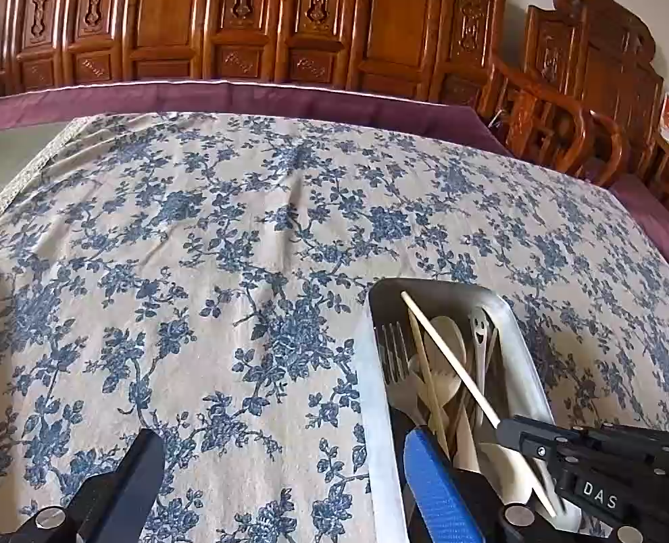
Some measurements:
Prompt: From the spot at (22, 206), how far is the metal tray at (378, 476), in cm?
Response: roughly 47.7 centimetres

Prompt: Camera-to-metal tray at (378, 476) range, in cm?
Response: Estimated at 22.5 centimetres.

Prompt: Distance of the spot at (309, 90) from the lens, in cm?
Response: Roughly 113.2 centimetres.

Prompt: What's the camera's distance to the spot at (526, 197), in cm?
Response: The spot at (526, 197) sits about 60.8 centimetres away.

Prompt: What distance is there between the spot at (526, 197) and the spot at (321, 90), in cm?
Response: ~75.3 centimetres

Prompt: Length of the straight line joining the spot at (531, 326) and the spot at (34, 23), in cm?
Response: Roughly 160.9 centimetres in a straight line.

Prompt: depth check: the spot at (22, 206) vs the spot at (113, 58), which is farther
Response: The farther one is the spot at (113, 58).

Prompt: From the camera, how far is the spot at (34, 23), in cm?
Response: Approximately 95.4 centimetres.

